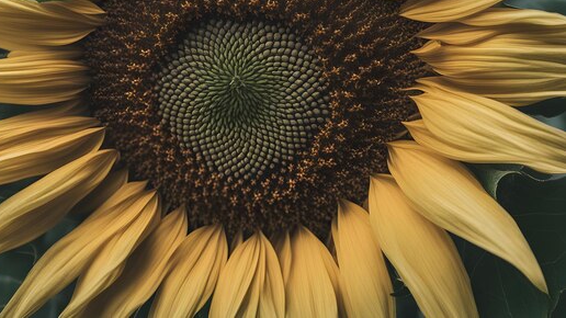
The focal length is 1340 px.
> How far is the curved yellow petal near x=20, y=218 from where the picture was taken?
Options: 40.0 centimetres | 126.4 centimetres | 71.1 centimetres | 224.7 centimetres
40.0 centimetres
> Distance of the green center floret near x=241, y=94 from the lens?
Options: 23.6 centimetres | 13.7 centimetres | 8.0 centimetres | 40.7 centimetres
40.7 centimetres
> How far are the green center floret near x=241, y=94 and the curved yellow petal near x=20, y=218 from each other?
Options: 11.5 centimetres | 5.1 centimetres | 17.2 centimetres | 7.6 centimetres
7.6 centimetres
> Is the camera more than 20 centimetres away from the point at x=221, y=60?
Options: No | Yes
Yes
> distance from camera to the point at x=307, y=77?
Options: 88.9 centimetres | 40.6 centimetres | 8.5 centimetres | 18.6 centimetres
40.6 centimetres
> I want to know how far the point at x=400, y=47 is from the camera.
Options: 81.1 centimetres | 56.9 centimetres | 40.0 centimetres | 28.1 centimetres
40.0 centimetres
